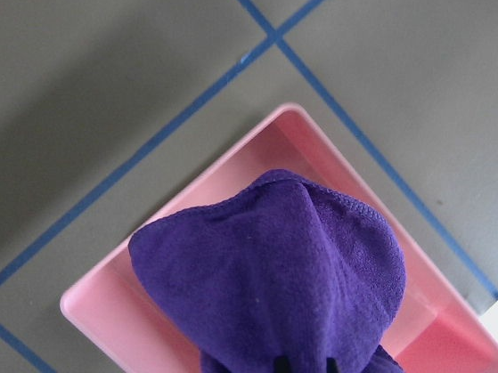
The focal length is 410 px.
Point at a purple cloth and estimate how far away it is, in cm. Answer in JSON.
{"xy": [281, 297], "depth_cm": 16.4}
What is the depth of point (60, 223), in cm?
38.2
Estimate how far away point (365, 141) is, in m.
0.403
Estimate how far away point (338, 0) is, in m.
0.392
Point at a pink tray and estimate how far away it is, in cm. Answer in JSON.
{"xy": [436, 335], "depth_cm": 42.3}
